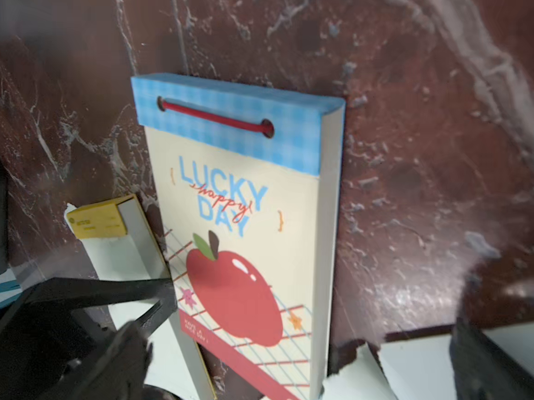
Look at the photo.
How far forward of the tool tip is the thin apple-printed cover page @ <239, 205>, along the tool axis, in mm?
Approximately 38 millimeters.
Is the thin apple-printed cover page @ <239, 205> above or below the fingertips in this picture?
Above.
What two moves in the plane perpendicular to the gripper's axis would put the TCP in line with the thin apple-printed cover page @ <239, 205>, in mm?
22 millimeters to the left / 19 millimeters up.
